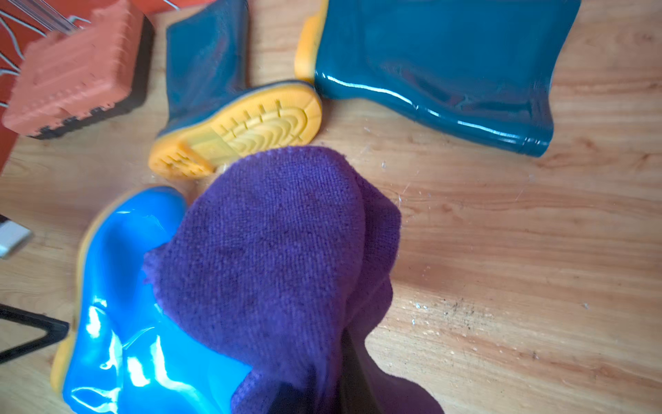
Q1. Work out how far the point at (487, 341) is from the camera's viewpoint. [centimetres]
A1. 20.6 centimetres

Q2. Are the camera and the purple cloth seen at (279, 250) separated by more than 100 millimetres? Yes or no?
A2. No

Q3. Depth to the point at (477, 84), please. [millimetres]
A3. 247 millimetres

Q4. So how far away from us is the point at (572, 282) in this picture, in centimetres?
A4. 20.0 centimetres

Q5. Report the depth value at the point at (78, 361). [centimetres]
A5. 23.3 centimetres

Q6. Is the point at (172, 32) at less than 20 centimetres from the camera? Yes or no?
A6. No

